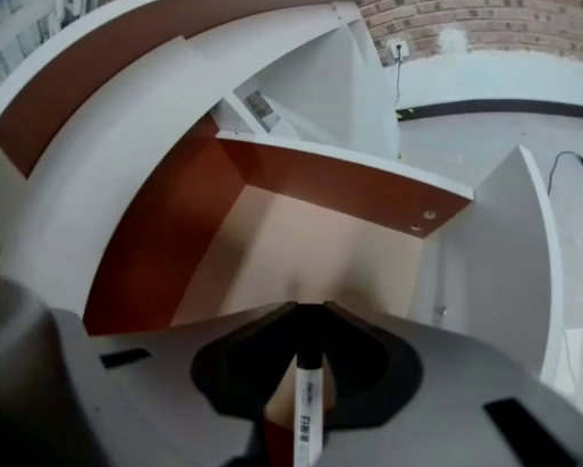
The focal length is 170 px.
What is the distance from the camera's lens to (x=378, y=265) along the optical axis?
181 mm

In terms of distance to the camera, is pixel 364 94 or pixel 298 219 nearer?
pixel 298 219

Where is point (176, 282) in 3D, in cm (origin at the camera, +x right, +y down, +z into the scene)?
(-14.1, 6.1, 19.1)

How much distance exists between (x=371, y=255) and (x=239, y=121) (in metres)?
0.21

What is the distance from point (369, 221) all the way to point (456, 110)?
1134 millimetres

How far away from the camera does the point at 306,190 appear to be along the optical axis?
195 mm

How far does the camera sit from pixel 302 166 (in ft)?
0.51

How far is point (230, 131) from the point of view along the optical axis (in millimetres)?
167

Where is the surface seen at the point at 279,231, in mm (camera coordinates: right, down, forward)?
(-15, -3, 220)

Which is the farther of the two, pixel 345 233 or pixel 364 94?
pixel 364 94

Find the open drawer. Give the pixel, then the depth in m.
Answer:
[322,252], 0.199 m

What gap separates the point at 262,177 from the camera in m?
0.21

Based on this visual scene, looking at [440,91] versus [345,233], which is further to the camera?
[440,91]

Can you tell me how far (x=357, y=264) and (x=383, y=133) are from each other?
66.2 centimetres

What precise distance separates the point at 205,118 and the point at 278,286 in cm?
20.0

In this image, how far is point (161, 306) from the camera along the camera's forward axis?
7.04 inches

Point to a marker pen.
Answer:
(304, 411)

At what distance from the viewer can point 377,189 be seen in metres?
0.14

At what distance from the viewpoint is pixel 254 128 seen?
161mm
